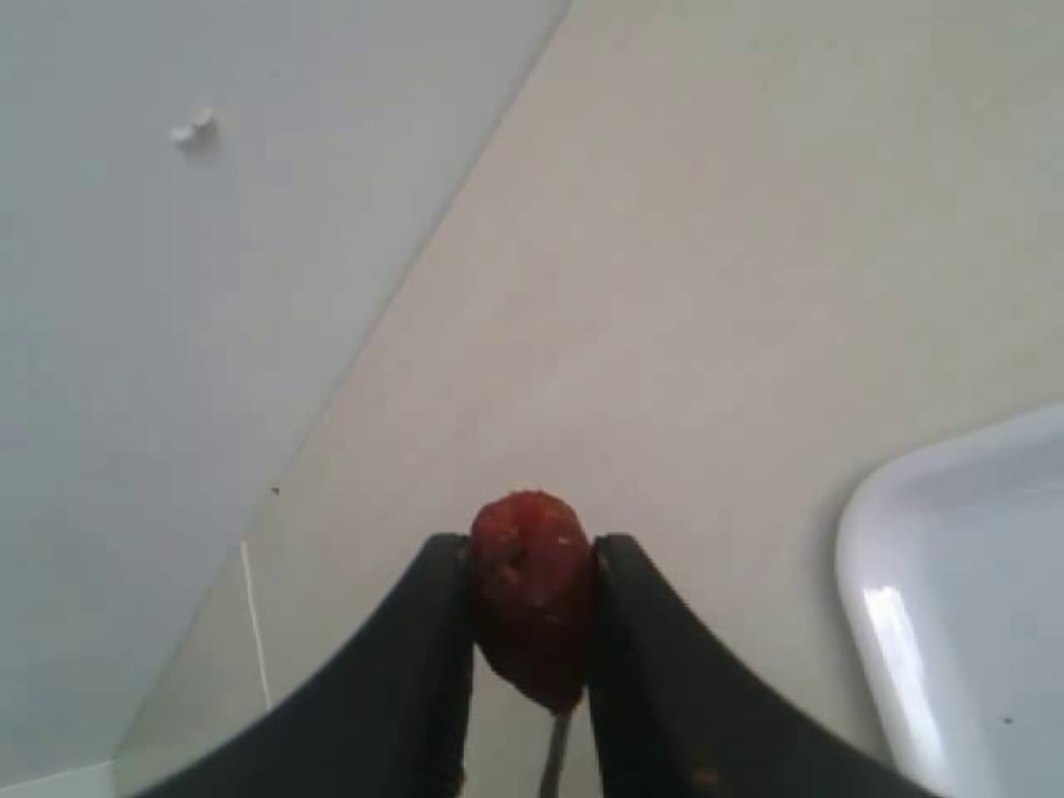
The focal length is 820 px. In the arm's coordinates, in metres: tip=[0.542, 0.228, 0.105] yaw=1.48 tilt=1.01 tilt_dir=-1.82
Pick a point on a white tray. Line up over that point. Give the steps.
White tray: at (951, 532)
Spot straight below the gripper: (978, 455)
Error right in the picture ≈ -0.005 m
Error up in the picture ≈ -0.022 m
Picture right, in the arm's axes = (cos(yaw), sin(yaw)) = (cos(1.48), sin(1.48)) = (0.091, 0.996)
Picture up, in the arm's axes = (-sin(yaw), cos(yaw)) = (-0.996, 0.091)
Move = error right * picture right + error up * picture up = -0.005 * (0.091, 0.996) + (-0.022) * (-0.996, 0.091) = (0.021, -0.007) m
Goal = tip + move = (0.542, 0.228) + (0.021, -0.007) = (0.563, 0.221) m
Length of the move = sqrt(0.021^2 + (-0.007)^2) = 0.022 m
Lined up before moving (within 0.02 m)? 0.022 >= 0.02, so no
